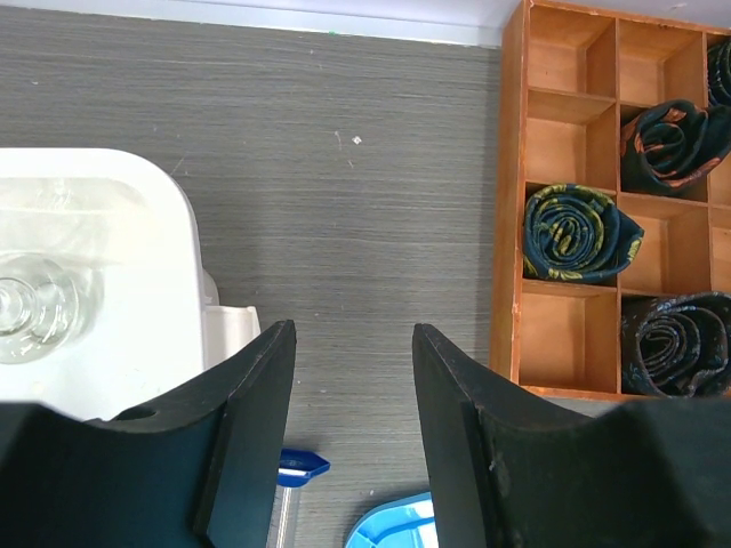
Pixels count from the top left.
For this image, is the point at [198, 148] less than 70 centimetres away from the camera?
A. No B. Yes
B.
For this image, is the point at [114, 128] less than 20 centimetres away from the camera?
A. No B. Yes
A.
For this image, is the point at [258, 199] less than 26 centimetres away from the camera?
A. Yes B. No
B.
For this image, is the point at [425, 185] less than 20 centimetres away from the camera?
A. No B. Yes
A.
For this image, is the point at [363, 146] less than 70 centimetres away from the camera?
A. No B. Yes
B.
